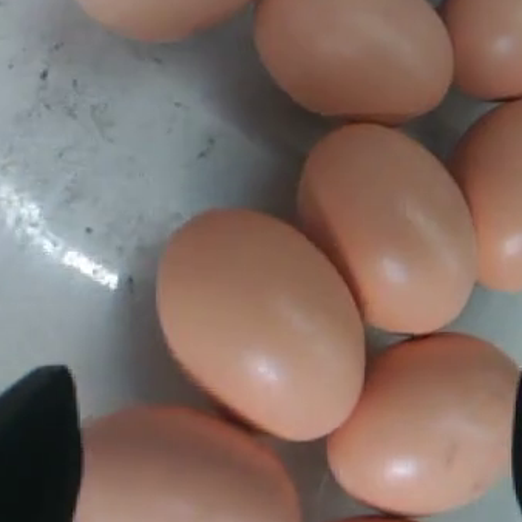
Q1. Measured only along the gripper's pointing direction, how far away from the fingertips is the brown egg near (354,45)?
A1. 0.092 m

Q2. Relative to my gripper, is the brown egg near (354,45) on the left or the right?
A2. right

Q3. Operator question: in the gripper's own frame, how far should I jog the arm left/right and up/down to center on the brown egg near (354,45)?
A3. right by 0.015 m and up by 0.046 m

